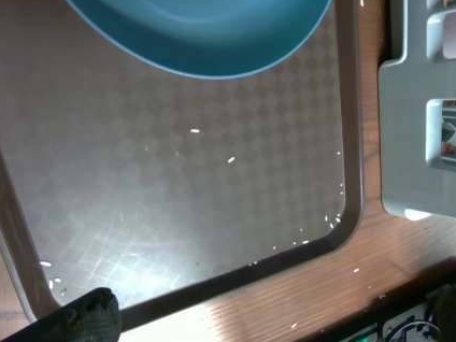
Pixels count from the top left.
Query: Lateral offset, tool tip to the big round blue plate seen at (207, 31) in m?
Result: left: 0.052 m
Query: Estimate how much forward motion is left before the fingertips draw even with the big round blue plate. Use m.
Result: ~0.214 m
